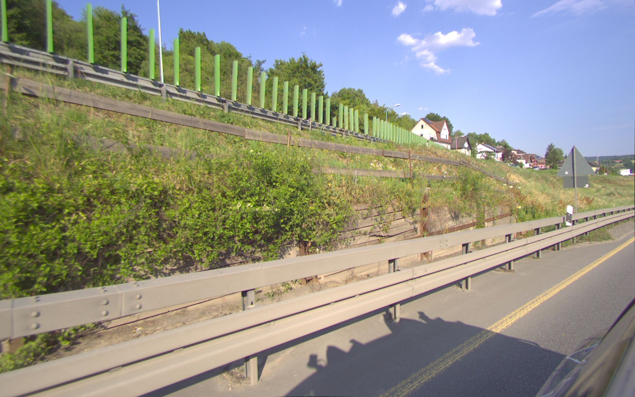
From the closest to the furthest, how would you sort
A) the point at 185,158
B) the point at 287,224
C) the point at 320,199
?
the point at 185,158, the point at 287,224, the point at 320,199

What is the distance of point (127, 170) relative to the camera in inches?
138

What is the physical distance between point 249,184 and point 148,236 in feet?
4.59

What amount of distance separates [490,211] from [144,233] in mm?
10303

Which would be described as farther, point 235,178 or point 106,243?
point 235,178

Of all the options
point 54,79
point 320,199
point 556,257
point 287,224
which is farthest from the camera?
point 556,257

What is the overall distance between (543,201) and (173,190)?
18.0 meters

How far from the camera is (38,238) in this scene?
2.81 metres

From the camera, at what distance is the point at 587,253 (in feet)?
27.3

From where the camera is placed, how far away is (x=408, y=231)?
733 centimetres

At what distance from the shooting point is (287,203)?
14.5 feet

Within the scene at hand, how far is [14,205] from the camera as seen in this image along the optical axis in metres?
2.79

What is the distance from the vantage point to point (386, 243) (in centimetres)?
665

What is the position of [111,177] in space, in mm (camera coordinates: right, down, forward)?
(-2085, -172, 3395)

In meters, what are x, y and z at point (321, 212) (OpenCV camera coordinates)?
(0.14, 0.27, 5.26)

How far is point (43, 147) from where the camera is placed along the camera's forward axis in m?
3.17

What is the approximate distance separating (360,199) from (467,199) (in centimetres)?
398

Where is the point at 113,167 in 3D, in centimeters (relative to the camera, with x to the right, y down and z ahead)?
(-240, -32, 396)

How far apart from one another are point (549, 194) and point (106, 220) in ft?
72.7

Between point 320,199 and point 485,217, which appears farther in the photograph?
point 485,217

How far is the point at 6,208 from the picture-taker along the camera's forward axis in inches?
103

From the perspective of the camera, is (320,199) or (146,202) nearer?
(146,202)

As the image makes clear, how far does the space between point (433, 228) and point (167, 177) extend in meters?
6.25
